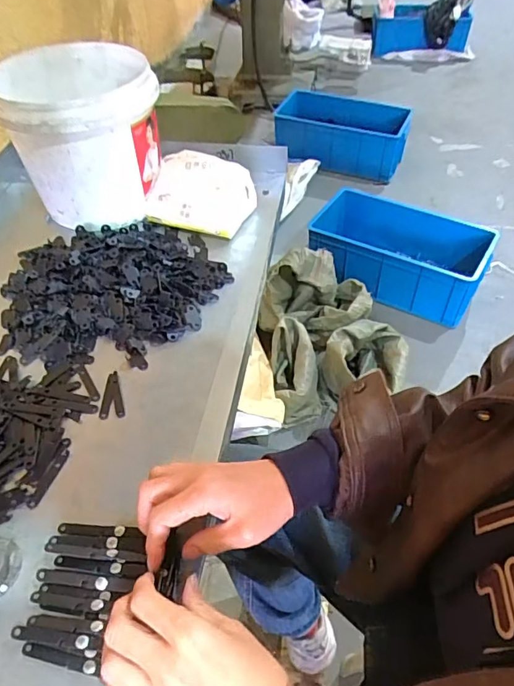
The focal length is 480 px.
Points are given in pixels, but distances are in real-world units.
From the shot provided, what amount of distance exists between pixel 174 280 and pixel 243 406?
0.73 meters

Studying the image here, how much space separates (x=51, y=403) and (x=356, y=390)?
277mm

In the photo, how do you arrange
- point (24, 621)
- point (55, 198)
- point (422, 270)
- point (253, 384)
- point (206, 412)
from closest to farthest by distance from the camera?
1. point (24, 621)
2. point (206, 412)
3. point (55, 198)
4. point (253, 384)
5. point (422, 270)

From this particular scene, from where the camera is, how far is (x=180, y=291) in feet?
1.76

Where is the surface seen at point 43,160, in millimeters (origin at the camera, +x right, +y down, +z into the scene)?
(-243, -206, 578)

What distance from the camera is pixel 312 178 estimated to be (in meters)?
2.15

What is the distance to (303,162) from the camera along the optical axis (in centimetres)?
215.4

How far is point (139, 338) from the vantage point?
1.645 ft

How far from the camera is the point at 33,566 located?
0.34m

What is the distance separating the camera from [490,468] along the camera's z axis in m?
0.25

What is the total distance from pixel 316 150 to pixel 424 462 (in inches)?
81.80

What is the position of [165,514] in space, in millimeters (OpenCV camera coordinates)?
(-61, 115, 314)

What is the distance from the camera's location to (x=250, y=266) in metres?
0.58

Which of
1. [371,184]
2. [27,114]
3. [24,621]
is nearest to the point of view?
[24,621]

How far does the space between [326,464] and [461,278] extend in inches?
52.70

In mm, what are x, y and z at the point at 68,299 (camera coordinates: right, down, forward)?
(-205, -45, 535)

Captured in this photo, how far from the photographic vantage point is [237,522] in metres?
0.32

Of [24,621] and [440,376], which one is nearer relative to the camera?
[24,621]

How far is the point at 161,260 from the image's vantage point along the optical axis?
57.7 centimetres

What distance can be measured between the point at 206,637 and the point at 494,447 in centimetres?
19.4

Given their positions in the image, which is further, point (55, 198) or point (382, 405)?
point (55, 198)

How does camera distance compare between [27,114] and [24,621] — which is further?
[27,114]

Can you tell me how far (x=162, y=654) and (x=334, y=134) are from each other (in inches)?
91.80
